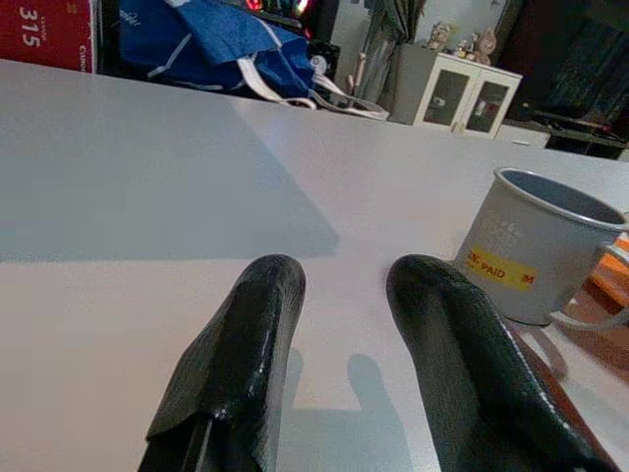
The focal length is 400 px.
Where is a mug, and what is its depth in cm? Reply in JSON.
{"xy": [536, 251], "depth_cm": 24.5}
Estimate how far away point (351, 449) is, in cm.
15.0
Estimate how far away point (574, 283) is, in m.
0.252
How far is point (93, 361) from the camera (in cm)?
15.5
